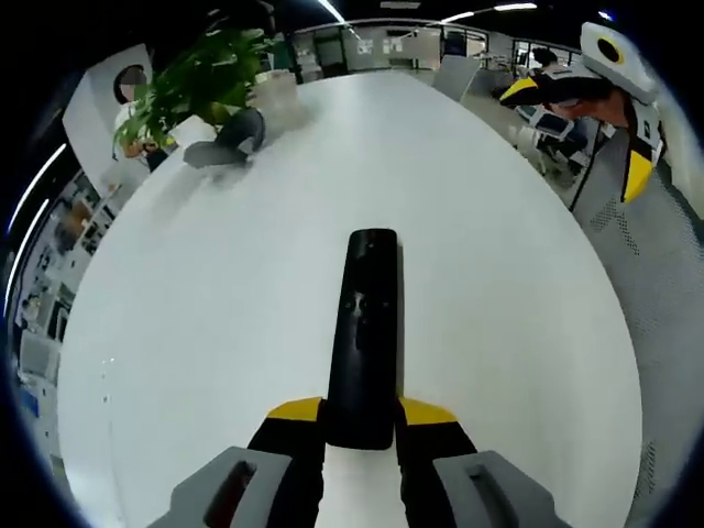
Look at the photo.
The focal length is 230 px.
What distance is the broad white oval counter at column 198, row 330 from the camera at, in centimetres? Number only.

16.5

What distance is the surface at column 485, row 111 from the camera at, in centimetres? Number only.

239.8

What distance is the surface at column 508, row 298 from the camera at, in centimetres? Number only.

15.3

